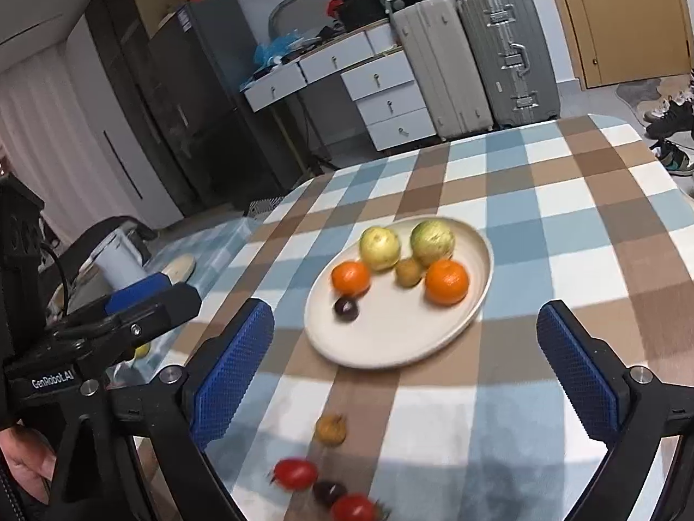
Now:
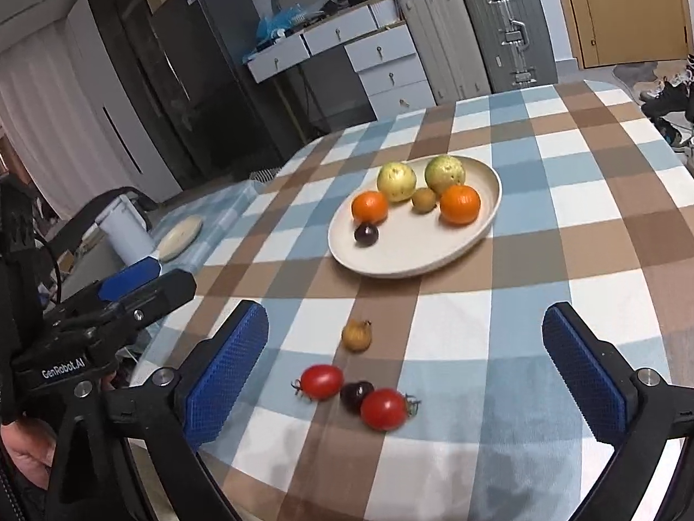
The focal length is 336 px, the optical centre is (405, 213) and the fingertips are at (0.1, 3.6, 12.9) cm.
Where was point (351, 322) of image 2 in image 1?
[325, 414]
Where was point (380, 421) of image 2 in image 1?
out of view
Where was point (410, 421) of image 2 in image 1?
out of view
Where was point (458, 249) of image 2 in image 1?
[441, 341]
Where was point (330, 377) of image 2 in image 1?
[304, 471]
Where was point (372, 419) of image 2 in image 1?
out of view
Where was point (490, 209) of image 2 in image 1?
[481, 286]
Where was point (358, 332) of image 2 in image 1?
[330, 428]
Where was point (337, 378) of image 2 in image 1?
[311, 472]
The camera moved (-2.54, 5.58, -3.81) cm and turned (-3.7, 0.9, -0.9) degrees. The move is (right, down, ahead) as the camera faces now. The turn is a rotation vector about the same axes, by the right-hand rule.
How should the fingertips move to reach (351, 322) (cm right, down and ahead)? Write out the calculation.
Match in image 1: (325, 414)
Lens distortion: too large to triangulate
Estimated depth ≈ 28.5 cm
Right of the camera ≈ -4.8 cm
Down from the camera ≈ 9.7 cm
Offset = (right, down, depth) - fingertips = (-4.8, 9.7, 28.5) - (0.1, 3.6, 12.9) = (-4.9, 6.1, 15.6) cm
Between the fingers? no
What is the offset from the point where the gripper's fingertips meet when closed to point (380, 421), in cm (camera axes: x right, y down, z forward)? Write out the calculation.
Match in image 1: out of view, so can't triangulate
Estimated depth ≈ 19.9 cm
Right of the camera ≈ -1.7 cm
Down from the camera ≈ 14.4 cm
Offset = (right, down, depth) - fingertips = (-1.7, 14.4, 19.9) - (0.1, 3.6, 12.9) = (-1.8, 10.8, 7.0) cm
Between the fingers? no
